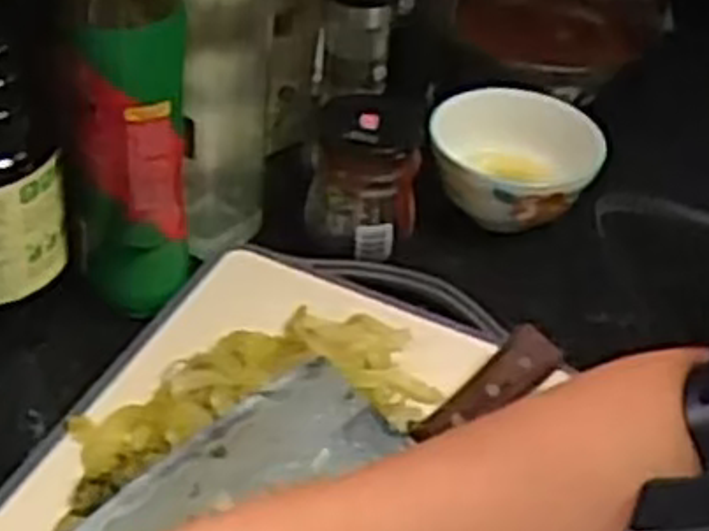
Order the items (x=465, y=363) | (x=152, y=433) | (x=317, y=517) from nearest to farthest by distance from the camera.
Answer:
1. (x=317, y=517)
2. (x=152, y=433)
3. (x=465, y=363)

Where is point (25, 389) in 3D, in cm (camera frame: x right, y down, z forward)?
(-19.1, 7.2, 66.6)

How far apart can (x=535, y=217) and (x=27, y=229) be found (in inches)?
12.76

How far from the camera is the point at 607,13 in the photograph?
97.2 centimetres

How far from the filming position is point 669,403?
15.29 inches

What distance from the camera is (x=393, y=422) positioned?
24.42 inches

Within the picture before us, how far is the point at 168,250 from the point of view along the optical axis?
0.687 metres

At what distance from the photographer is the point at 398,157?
2.345 feet

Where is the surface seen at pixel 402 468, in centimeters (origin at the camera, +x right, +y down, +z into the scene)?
(1.5, 6.7, 39.6)

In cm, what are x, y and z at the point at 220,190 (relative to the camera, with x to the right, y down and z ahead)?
(-8.9, -5.0, 77.4)

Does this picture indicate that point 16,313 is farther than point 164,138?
Yes

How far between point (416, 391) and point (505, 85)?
26.4 centimetres

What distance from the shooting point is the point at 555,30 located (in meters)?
0.992

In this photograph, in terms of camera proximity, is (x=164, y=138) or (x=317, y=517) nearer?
(x=317, y=517)

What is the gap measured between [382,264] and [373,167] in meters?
0.065

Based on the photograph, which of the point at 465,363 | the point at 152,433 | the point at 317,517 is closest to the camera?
the point at 317,517

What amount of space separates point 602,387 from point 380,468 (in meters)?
0.078

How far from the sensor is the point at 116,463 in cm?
58.4

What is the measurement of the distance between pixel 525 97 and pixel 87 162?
0.323 m

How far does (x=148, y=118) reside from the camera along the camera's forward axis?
24.13 inches

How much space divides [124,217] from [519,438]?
1.087 feet

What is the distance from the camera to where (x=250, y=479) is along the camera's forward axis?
56.9 cm

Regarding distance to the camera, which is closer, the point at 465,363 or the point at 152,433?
the point at 152,433
